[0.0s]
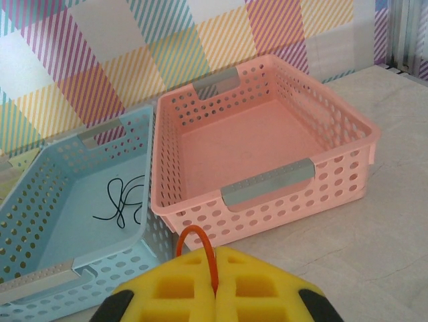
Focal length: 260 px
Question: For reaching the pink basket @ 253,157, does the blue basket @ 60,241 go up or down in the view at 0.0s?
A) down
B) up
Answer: B

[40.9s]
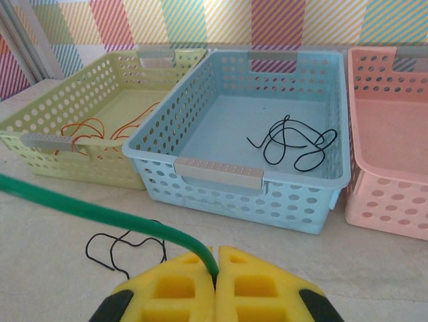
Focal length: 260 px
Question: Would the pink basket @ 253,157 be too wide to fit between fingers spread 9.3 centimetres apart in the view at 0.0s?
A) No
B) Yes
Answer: B

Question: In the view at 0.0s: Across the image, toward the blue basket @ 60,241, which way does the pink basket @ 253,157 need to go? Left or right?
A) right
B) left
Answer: B

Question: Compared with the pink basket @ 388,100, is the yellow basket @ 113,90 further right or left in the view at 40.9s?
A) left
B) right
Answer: A

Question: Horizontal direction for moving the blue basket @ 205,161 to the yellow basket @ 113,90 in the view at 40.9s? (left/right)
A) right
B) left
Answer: B

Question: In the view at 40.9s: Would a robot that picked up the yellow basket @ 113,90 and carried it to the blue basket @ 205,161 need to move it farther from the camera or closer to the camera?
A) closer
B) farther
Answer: A

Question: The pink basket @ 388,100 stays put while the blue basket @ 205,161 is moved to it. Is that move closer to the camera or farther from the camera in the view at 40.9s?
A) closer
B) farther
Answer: B

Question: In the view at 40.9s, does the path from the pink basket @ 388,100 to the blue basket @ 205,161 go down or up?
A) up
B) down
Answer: B

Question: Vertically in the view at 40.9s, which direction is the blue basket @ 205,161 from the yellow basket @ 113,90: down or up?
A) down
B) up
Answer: A

